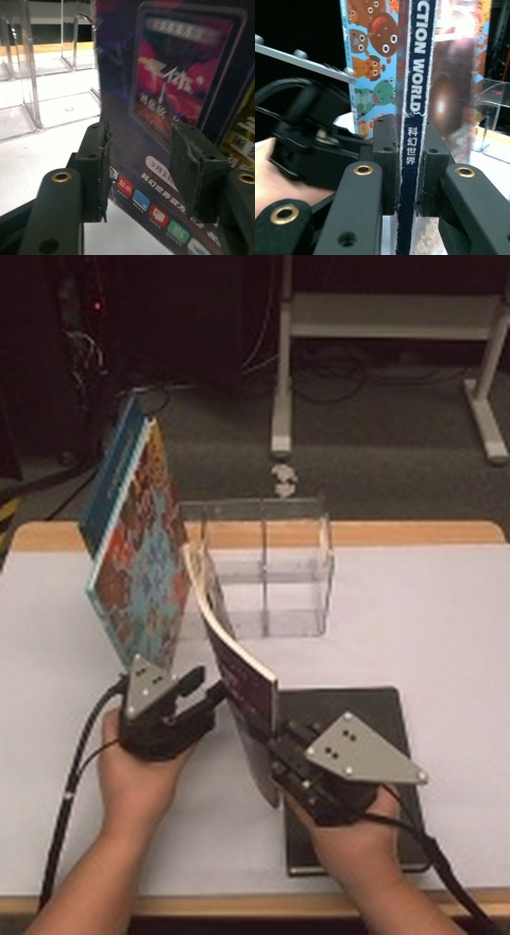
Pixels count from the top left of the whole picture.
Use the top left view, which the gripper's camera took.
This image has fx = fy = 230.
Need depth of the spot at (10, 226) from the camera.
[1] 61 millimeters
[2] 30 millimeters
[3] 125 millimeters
[1] 61 millimeters
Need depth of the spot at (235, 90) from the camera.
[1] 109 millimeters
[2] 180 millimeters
[1] 109 millimeters
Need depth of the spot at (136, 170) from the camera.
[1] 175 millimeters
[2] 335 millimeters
[1] 175 millimeters
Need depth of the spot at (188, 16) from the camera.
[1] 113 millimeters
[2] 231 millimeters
[1] 113 millimeters
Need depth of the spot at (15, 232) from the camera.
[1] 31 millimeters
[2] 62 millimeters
[2] 62 millimeters
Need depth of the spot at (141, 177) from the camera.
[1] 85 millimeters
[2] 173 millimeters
[2] 173 millimeters
